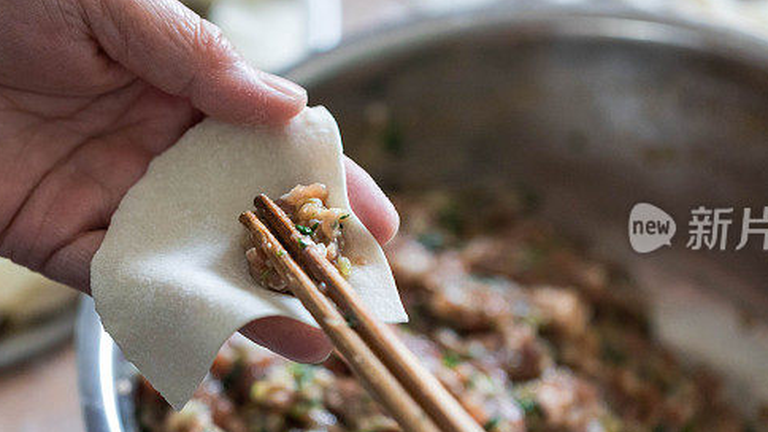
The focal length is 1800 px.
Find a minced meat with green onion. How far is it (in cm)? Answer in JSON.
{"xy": [308, 231], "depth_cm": 54.1}
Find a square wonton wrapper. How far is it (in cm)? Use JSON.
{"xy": [205, 245], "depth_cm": 55.8}
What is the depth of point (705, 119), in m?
0.70
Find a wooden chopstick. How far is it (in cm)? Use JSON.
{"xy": [416, 377], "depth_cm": 46.6}
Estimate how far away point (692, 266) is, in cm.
73.2
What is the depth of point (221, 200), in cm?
56.8
